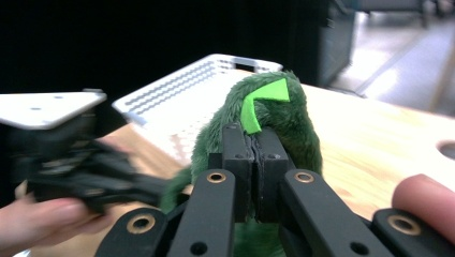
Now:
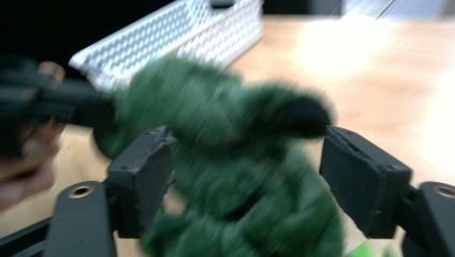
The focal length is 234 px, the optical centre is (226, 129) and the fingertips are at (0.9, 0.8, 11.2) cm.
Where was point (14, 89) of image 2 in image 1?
[110, 180]
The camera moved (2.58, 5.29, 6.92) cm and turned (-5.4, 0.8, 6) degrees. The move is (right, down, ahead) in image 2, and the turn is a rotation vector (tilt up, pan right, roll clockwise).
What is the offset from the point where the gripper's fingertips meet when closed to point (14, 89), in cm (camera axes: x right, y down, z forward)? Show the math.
Match in image 1: (110, 180)
Lens distortion: small
Without the rotation = (110, 180) rotated by (5.4, -0.8, -6) degrees = (113, 169)
Shift in x = 113 - 14 = 99 px
Pixels from centre = 113 - 226 = -113 px
Depth = (focal length · move right - pixels from centre · move ahead) / shift = (234 · 2.58 - (-113) · 6.92) / 99 = (603.72 - (-781.96)) / 99 = 1385.68 / 99 = 14.0 cm
Right of the camera = (x - centre x) · depth / focal length = (14 - 226) · 14.0 / 234 = -12.7 cm
Down from the camera = (y - centre y) · depth / focal length = (89 - 129) · 14.0 / 234 = -2.4 cm
From the fingertips = (right, down, depth) - fingertips = (-12.7, -2.4, 14.0) - (0.9, 0.8, 11.2) = (-13.6, -3.2, 2.8) cm
Between the fingers? no
